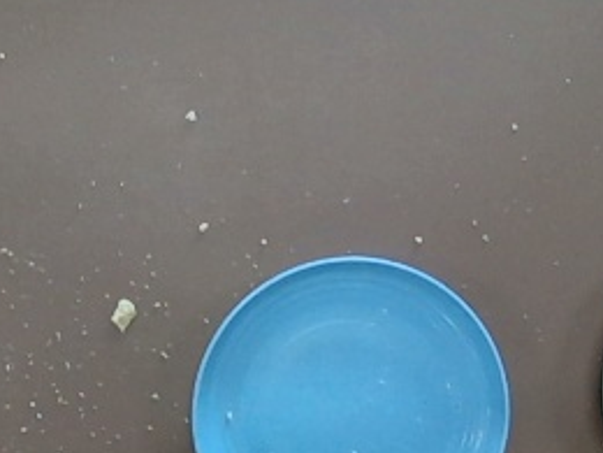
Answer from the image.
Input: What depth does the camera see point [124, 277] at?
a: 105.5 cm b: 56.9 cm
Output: b
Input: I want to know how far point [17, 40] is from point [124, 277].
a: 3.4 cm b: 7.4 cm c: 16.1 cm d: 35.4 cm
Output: c
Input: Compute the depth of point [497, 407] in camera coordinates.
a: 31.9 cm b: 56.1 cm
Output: b
